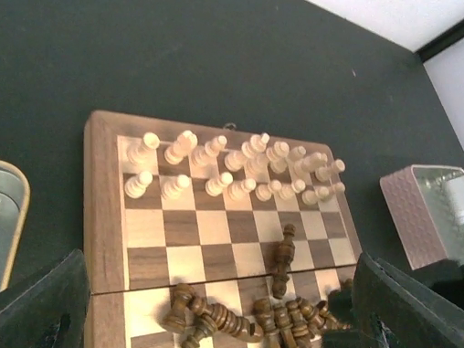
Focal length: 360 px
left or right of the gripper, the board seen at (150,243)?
Left
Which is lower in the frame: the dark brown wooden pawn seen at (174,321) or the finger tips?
The dark brown wooden pawn seen at (174,321)
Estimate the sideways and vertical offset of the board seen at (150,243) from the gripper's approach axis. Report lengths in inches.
Left 2.2 in and down 4.2 in
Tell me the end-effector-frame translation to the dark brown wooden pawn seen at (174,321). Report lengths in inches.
Left 1.3 in, down 5.5 in and forward 3.9 in
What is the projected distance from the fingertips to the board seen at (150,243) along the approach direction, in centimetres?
14.0 cm
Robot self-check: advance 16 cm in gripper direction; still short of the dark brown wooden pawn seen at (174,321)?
No
